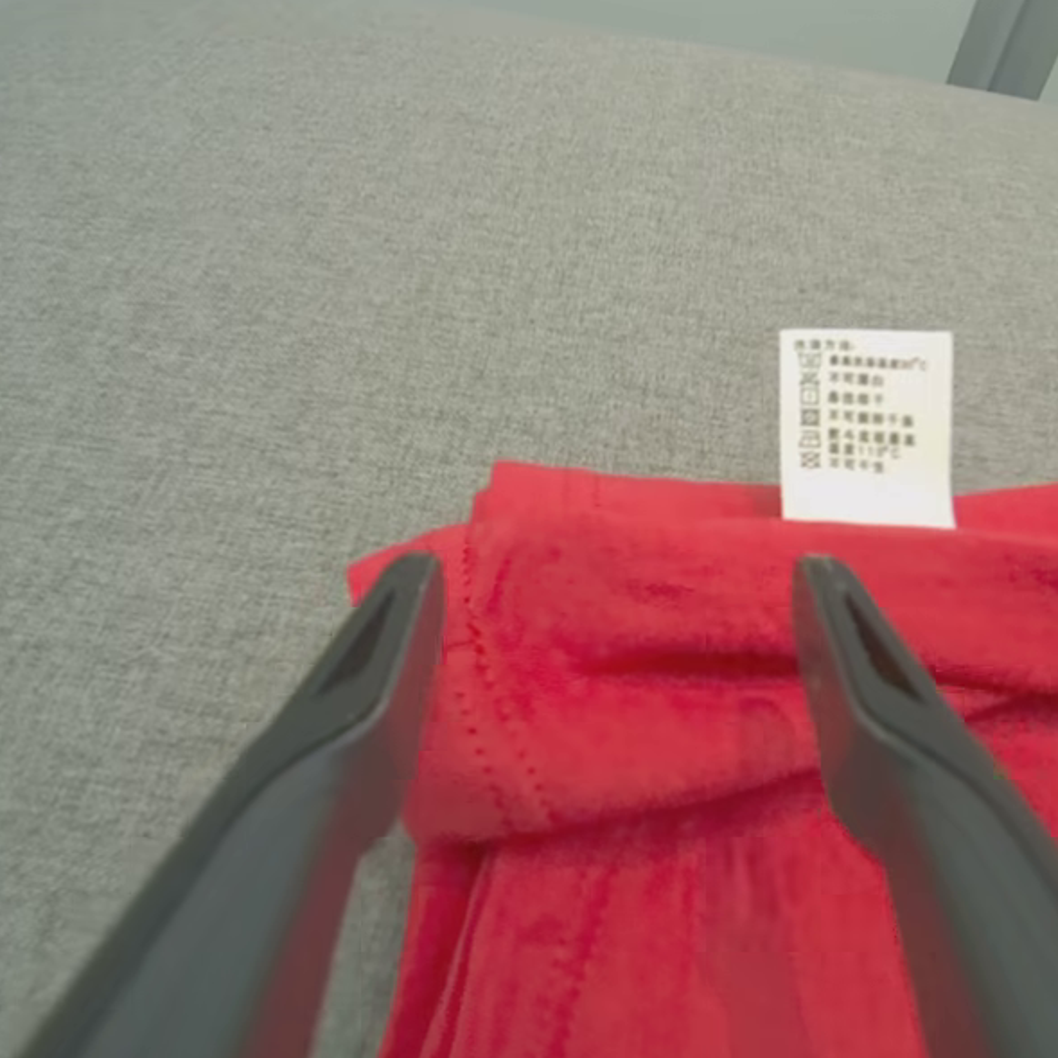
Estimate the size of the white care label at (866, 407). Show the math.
Physical span ~ 2.9 cm
Opposite edges: (866, 331), (866, 523)
Span in pixels = 523 - 331 = 192 px
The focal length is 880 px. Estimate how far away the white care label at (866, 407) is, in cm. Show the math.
Distance = focal length * physical span / span in pixels = 880 * 2.9 / 192 = 13.3 cm
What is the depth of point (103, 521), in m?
0.16
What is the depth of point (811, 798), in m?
0.13
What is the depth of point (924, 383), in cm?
13.0
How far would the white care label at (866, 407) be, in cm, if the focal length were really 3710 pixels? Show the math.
Distance = focal length * physical span / span in pixels = 3710 * 2.9 / 192 = 56.0 cm
